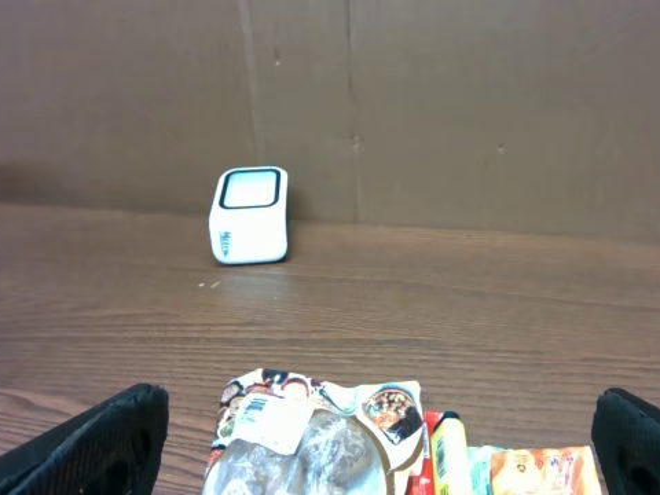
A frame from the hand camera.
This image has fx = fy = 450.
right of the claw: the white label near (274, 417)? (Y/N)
N

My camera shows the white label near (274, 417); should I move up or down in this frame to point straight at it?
down

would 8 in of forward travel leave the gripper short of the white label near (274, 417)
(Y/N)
N

